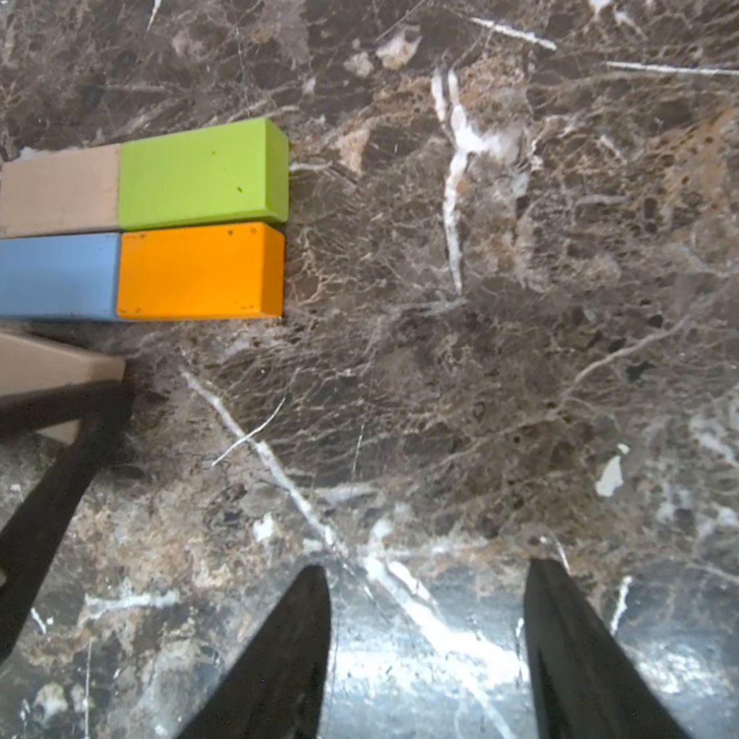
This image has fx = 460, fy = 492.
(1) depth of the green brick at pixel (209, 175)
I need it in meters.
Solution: About 0.158 m.
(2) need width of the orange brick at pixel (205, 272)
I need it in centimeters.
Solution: About 2.9 cm.
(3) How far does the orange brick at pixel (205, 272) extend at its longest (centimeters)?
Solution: About 6.0 cm.
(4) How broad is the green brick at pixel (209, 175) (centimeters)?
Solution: About 3.1 cm.
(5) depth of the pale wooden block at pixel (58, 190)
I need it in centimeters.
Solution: About 17.5 cm.
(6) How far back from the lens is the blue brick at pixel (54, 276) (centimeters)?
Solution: About 17.1 cm.
